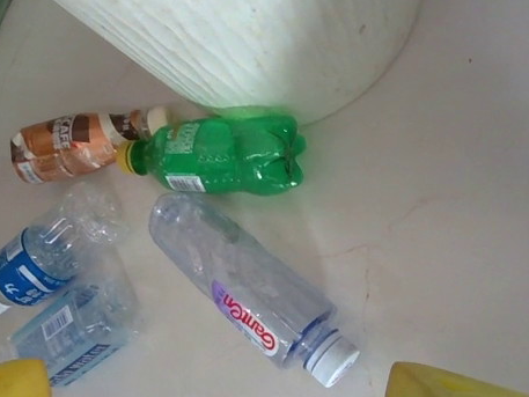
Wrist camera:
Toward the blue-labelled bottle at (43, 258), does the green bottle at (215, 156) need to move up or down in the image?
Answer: down
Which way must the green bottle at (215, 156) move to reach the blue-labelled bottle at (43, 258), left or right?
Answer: left
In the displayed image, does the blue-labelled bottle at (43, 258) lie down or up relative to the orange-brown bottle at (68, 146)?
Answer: down
